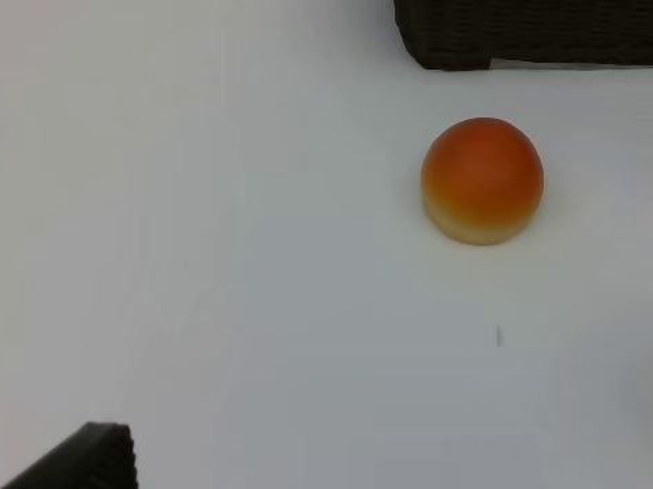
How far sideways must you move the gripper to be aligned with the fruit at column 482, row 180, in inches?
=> Right by 2.0 in.
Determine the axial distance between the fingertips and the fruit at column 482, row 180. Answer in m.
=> 0.300 m.
